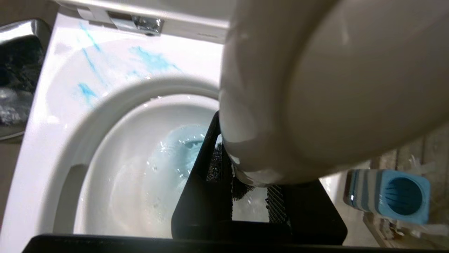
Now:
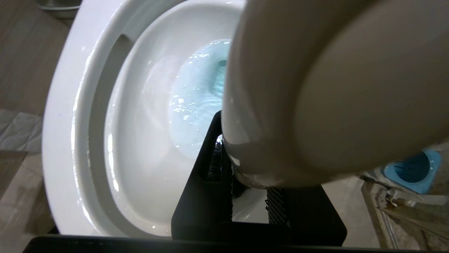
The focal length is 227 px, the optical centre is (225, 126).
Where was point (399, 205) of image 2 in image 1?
[405, 234]
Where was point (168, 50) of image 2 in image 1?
[132, 151]
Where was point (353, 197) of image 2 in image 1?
[358, 231]
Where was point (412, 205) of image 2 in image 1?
[418, 235]
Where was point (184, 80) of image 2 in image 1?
[155, 172]
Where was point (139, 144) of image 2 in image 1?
out of view
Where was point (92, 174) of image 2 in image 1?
out of view
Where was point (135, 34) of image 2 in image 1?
[92, 153]
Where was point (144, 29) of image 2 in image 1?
[101, 144]
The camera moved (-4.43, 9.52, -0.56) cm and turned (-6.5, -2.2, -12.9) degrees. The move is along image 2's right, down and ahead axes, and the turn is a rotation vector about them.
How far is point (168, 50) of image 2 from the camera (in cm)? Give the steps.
Same point in image 1: (132, 151)
Lens distortion: small
Corrected for the turn = (132, 151) rotated by (6.5, 2.2, 12.9) degrees = (142, 105)
Disparity in y = 105 - 50 = 55 px
Pixels from centre = 105 - 126 = -21 px
Depth = (focal length * move down - pixels from centre * move ahead) / disparity = (227 * 9.52 - (-21) * (-0.56)) / 55 = (2161.04 - 11.76) / 55 = 2149.28 / 55 = 39.1 cm
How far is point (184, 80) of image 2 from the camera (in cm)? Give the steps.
Same point in image 1: (155, 172)
Lens distortion: small
Corrected for the turn = (155, 172) rotated by (6.5, 2.2, 12.9) degrees = (160, 130)
Disparity in y = 130 - 80 = 50 px
Pixels from centre = 130 - 126 = 4 px
Depth = (focal length * move down - pixels from centre * move ahead) / disparity = (227 * 9.52 - 4 * (-0.56)) / 50 = (2161.04 - (-2.24)) / 50 = 2163.28 / 50 = 43.3 cm
